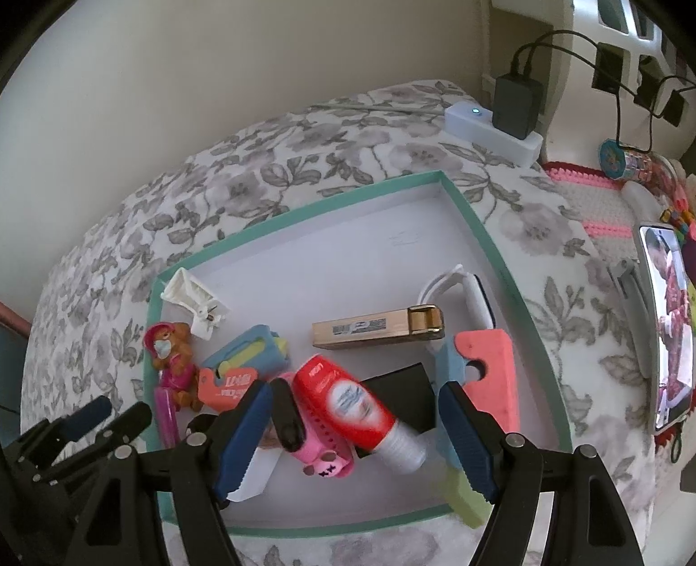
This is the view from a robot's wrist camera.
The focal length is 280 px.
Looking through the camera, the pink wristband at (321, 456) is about 112 millimetres away.
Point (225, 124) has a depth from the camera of 418 millimetres.
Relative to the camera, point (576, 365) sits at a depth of 139 millimetres.
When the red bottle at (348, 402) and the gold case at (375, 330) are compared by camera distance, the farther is the gold case.
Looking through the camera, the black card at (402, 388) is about 138 millimetres away.
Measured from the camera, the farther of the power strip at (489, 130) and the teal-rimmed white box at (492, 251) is the power strip.
